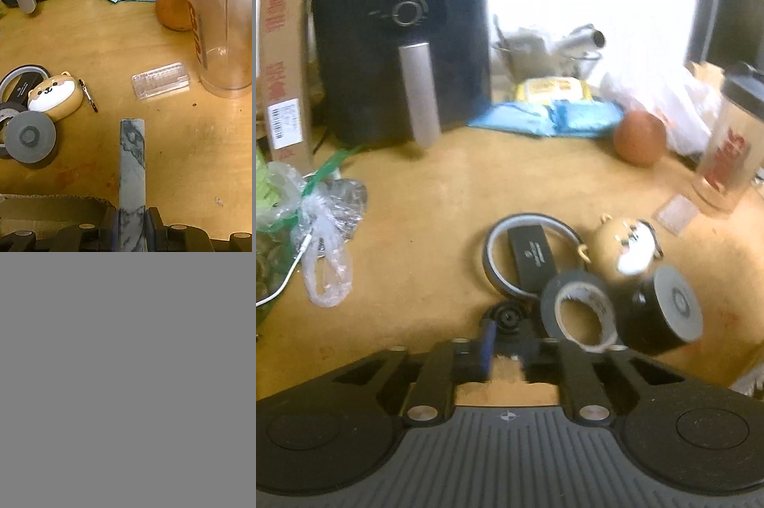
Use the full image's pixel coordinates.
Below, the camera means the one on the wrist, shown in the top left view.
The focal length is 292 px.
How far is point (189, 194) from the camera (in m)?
0.28
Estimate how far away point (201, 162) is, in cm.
29.0
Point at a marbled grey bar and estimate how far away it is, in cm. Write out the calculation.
Location: (132, 186)
Opposite edges: (119, 206), (145, 206)
Span in the image = 145 − 119 = 26 px
Physical span ≈ 1.1 cm
Distance from the camera = focal length × physical span / span in the image = 292 × 1.1 / 26 = 12.4 cm
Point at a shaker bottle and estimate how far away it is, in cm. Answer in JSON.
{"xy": [228, 3], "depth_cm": 20.6}
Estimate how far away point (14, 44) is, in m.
0.48
